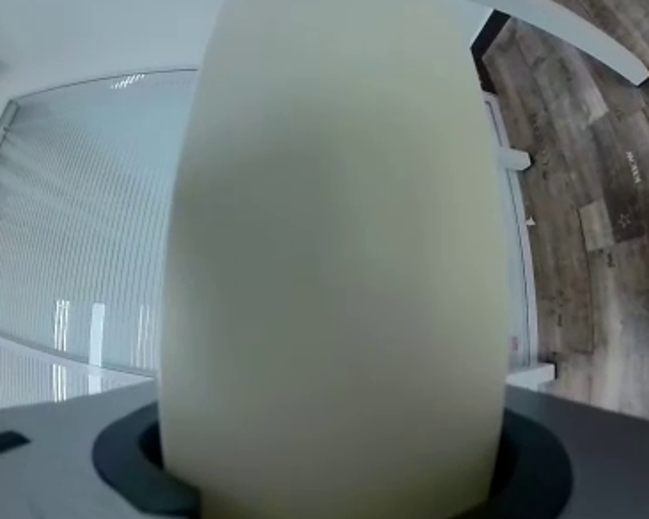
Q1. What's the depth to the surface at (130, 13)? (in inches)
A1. 22.1 in

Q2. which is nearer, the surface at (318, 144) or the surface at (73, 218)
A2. The surface at (318, 144)

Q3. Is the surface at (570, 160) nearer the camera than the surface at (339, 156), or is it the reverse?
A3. The surface at (339, 156)

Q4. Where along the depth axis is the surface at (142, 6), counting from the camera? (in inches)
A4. 21.6 in

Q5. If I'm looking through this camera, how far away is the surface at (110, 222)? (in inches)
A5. 28.7 in

